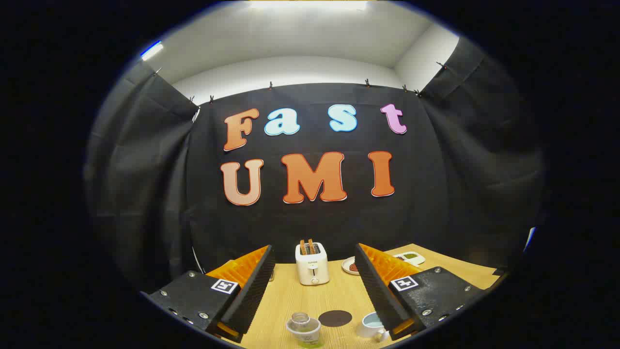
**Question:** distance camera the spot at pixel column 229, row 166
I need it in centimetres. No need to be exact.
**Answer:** 81

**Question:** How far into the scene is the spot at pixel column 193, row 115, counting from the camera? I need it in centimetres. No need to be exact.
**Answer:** 87

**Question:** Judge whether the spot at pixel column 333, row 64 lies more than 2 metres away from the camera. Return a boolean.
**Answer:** False

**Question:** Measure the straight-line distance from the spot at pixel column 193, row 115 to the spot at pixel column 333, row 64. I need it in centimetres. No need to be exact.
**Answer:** 138

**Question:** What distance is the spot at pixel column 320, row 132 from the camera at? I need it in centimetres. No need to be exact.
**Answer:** 87

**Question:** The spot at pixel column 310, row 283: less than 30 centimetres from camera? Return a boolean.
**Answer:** False

